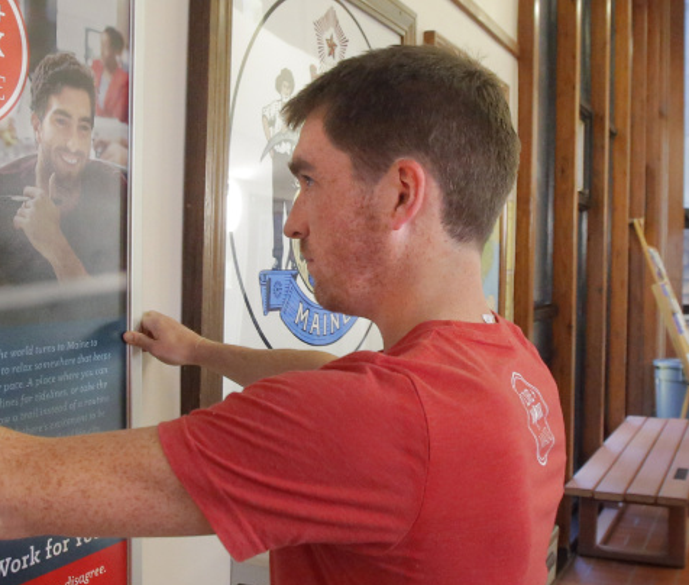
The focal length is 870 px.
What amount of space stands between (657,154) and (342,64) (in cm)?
813

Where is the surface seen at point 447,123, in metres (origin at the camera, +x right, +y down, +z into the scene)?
(0.14, -0.23, 1.19)

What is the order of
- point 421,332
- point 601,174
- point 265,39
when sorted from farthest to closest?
1. point 601,174
2. point 265,39
3. point 421,332

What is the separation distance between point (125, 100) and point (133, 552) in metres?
0.80

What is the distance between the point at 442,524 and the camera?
3.10 ft

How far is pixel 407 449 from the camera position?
0.91m

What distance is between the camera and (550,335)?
17.7ft

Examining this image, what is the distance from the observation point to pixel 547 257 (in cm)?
527

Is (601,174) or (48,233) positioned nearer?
(48,233)

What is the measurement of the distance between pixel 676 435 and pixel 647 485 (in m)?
1.75

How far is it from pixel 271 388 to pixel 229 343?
894mm

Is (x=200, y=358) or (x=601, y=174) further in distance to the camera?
(x=601, y=174)

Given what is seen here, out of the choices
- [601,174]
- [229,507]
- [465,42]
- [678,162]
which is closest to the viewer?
[229,507]

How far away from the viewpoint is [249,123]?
6.42 ft

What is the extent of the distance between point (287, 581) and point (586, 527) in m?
4.40

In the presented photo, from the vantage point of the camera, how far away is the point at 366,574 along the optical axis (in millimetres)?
999

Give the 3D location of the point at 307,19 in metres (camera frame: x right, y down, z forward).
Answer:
(-0.10, -0.68, 2.17)

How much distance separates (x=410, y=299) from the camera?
1.20 metres

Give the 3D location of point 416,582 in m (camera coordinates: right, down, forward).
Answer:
(0.08, 0.32, 0.97)

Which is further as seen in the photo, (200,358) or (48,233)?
(200,358)

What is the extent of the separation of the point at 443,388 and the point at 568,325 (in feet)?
15.2

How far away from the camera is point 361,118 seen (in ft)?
3.95

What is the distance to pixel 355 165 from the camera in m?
1.20
